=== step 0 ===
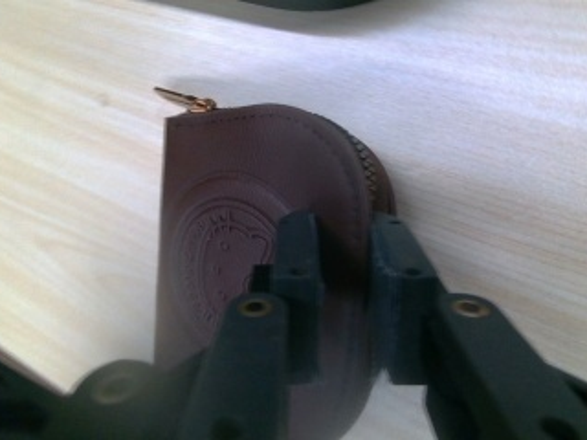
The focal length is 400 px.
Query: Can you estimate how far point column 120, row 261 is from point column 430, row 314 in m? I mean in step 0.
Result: 0.154 m.
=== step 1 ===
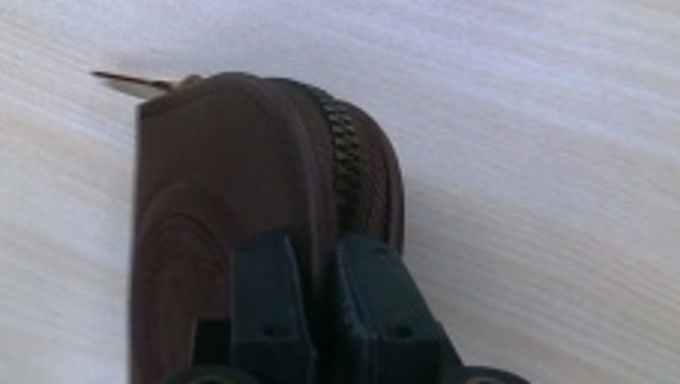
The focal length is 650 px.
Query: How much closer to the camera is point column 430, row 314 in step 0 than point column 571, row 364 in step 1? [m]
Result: 0.105 m.
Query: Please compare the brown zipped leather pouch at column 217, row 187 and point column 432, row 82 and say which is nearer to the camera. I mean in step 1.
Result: The brown zipped leather pouch at column 217, row 187.
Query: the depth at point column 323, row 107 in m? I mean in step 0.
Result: 0.141 m.
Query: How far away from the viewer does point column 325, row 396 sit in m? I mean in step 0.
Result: 0.099 m.
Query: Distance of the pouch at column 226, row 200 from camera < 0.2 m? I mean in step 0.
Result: Yes.
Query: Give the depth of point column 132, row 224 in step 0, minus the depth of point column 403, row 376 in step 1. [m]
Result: 0.105 m.
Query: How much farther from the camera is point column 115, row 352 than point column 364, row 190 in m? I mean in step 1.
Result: 0.078 m.
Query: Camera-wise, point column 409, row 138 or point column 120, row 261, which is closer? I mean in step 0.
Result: Point column 409, row 138.
